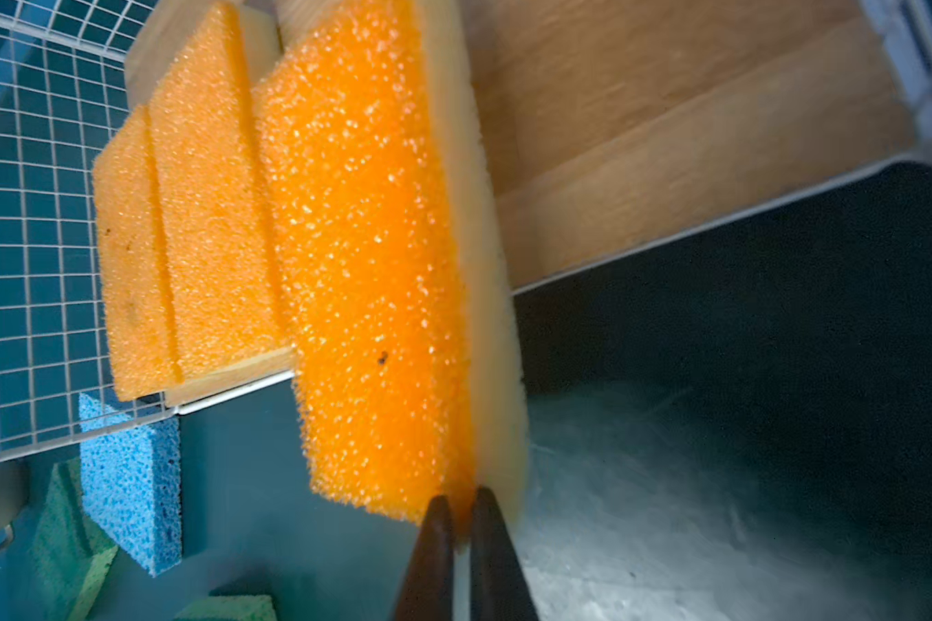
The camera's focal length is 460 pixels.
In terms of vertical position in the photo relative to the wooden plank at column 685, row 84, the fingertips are further down.
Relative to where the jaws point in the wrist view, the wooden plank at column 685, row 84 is 7.6 cm up.
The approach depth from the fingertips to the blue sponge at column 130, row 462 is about 12.3 cm.
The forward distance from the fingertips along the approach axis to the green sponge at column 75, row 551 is 13.1 cm.
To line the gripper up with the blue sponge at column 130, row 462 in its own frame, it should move 18.2 cm to the left and 12.3 cm down.
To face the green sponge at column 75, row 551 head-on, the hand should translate 25.2 cm to the left and 21.0 cm down.
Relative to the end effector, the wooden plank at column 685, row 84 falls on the right.
